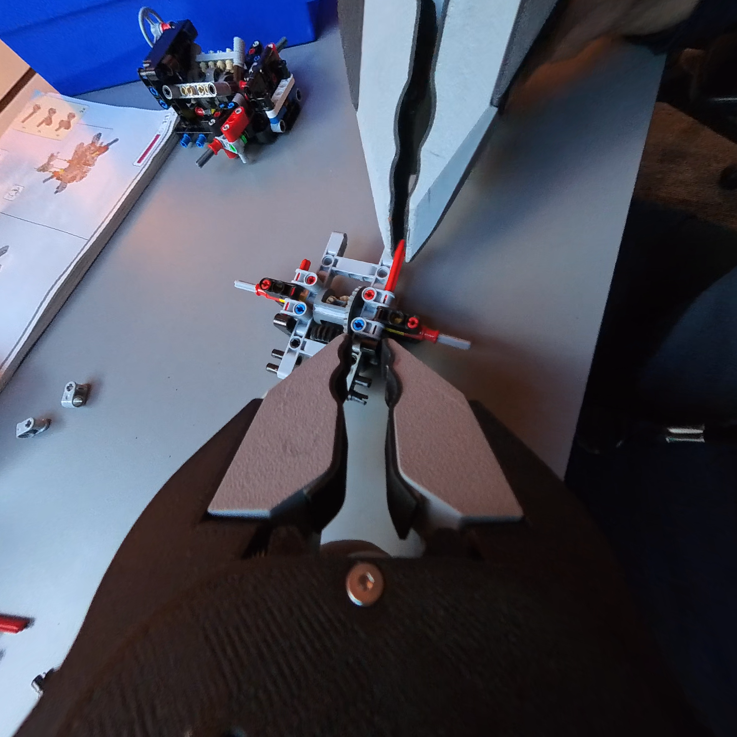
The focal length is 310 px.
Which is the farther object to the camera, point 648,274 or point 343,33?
point 648,274

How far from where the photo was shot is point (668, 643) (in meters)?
0.15

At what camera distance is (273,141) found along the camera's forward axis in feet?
0.77

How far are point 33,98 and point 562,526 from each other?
1.743 feet

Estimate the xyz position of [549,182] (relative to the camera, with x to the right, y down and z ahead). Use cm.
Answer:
(10.7, -10.9, 18.2)

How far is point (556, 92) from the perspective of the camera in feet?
0.66

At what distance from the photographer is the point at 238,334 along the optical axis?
18.8 cm

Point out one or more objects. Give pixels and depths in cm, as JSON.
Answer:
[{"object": "small grey-and-black brick assembly", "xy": [339, 303], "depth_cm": 16.1}, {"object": "open instruction booklet", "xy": [67, 191], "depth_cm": 25.4}]

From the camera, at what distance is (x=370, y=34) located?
0.410ft

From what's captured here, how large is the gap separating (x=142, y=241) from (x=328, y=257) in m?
0.16

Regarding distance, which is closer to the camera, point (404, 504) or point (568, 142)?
point (404, 504)

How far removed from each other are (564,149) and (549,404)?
0.518 feet

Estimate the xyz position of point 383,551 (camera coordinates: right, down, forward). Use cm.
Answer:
(0.7, 8.2, 13.9)

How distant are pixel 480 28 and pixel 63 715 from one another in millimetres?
194

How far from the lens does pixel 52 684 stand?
0.141ft

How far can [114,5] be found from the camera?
0.796 feet

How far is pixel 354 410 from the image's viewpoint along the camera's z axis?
0.16 m

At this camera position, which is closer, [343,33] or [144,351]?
[343,33]
